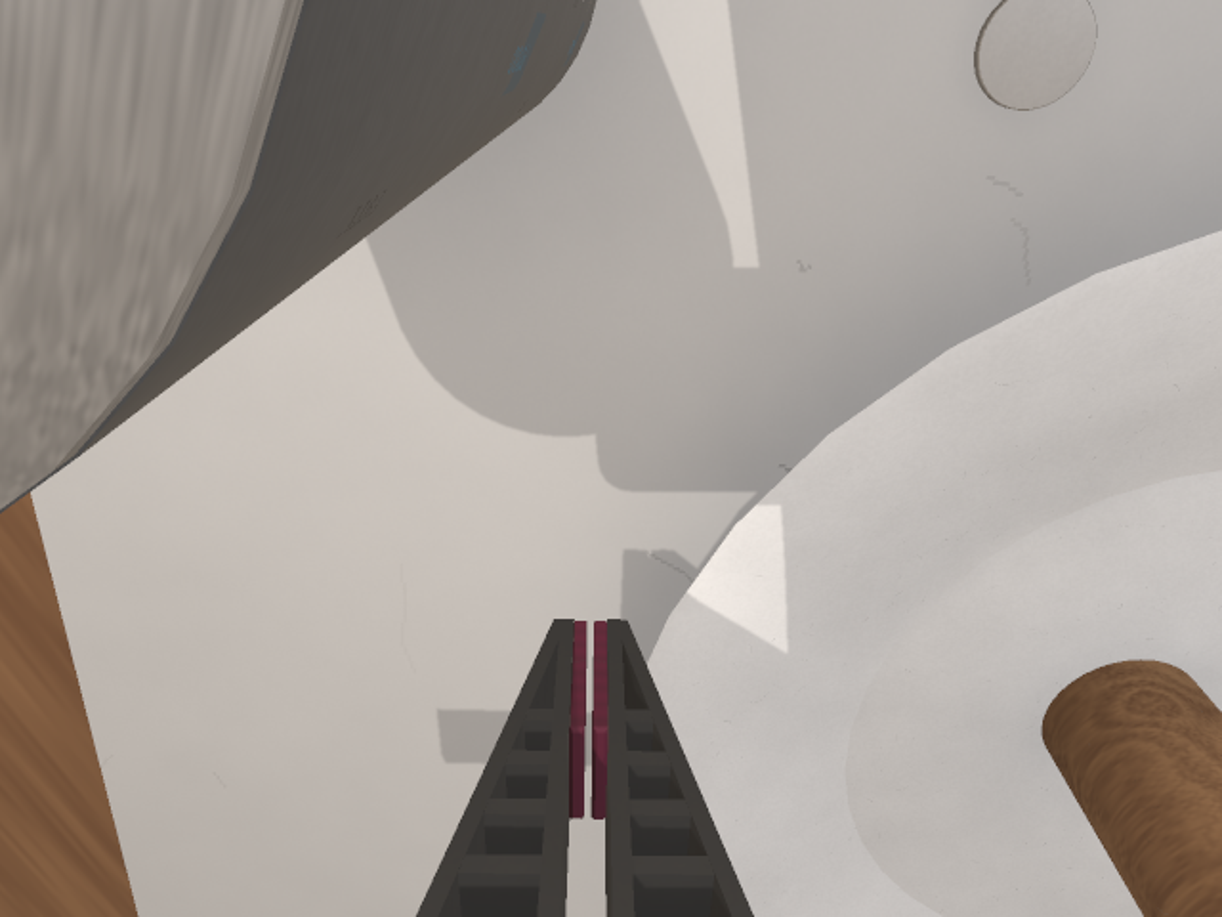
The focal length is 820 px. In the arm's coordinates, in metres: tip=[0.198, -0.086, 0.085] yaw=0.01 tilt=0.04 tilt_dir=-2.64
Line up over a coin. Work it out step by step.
Coin: pixel (1033, 50)
Spot straight below the gripper: (602, 468)
Offset right in the image ≈ 0.067 m
Offset up in the image ≈ 0.078 m
Image right, in the arm's axes = (cos(yaw), sin(yaw)) = (cos(0.01), sin(0.01)) = (1.000, 0.010)
Image up, in the arm's axes = (-sin(yaw), cos(yaw)) = (-0.010, 1.000)
Move = offset right · image right + offset up · image up = 0.067 · (1.000, 0.010) + 0.078 · (-0.010, 1.000) = (0.066, 0.079) m
New position = tip + move = (0.198, -0.086) + (0.066, 0.079) = (0.264, -0.007) m
Distance to move = √(0.066² + 0.079²) = 0.103 m
Lined up before moving (within 0.02 m)? 0.103 ≥ 0.02, so no
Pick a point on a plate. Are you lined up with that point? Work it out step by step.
Plate: pixel (961, 608)
Spot straight below the gripper: (602, 468)
Offset right in the image ≈ 0.079 m
Offset up in the image ≈ -0.029 m
Image right, in the arm's axes = (cos(yaw), sin(yaw)) = (cos(0.01), sin(0.01)) = (1.000, 0.010)
Image up, in the arm's axes = (-sin(yaw), cos(yaw)) = (-0.010, 1.000)
Move = offset right · image right + offset up · image up = 0.079 · (1.000, 0.010) + (-0.029) · (-0.010, 1.000) = (0.079, -0.028) m
New position = tip + move = (0.198, -0.086) + (0.079, -0.028) = (0.277, -0.114) m
Distance to move = √(0.079² + (-0.028)²) = 0.084 m
Lined up (within 0.02 m)? 0.084 ≥ 0.02, so no
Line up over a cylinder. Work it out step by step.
Cylinder: pixel (1146, 780)
Spot straight below the gripper: (602, 468)
Offset right in the image ≈ 0.109 m
Offset up in the image ≈ -0.047 m
Image right, in the arm's axes = (cos(yaw), sin(yaw)) = (cos(0.01), sin(0.01)) = (1.000, 0.010)
Image up, in the arm's axes = (-sin(yaw), cos(yaw)) = (-0.010, 1.000)
Move = offset right · image right + offset up · image up = 0.109 · (1.000, 0.010) + (-0.047) · (-0.010, 1.000) = (0.109, -0.046) m
New position = tip + move = (0.198, -0.086) + (0.109, -0.046) = (0.307, -0.132) m
Distance to move = √(0.109² + (-0.046)²) = 0.118 m
Lined up before moving (within 0.02 m)? 0.118 ≥ 0.02, so no
